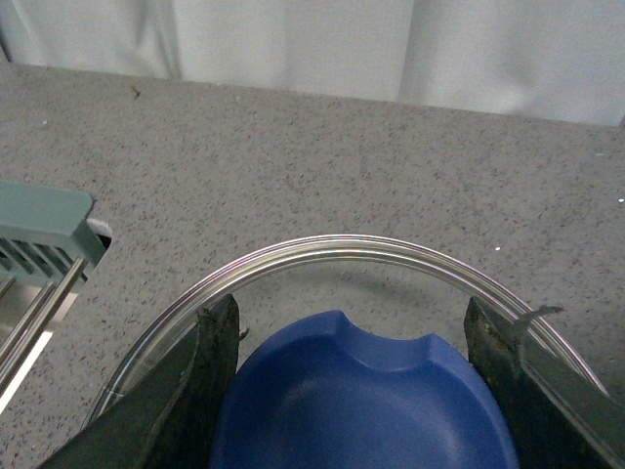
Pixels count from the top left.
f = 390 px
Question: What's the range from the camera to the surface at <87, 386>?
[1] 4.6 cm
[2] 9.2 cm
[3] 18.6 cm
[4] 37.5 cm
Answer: [3]

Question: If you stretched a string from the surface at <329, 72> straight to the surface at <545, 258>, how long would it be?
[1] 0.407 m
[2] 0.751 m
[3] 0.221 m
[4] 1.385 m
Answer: [3]

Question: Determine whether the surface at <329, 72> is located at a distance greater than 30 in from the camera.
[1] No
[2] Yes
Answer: [1]

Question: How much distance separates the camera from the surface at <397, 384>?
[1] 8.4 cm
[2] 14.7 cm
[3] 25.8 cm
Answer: [1]

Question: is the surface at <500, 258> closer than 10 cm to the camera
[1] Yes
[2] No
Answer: [2]

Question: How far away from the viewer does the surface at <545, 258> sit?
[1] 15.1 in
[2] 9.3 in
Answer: [2]

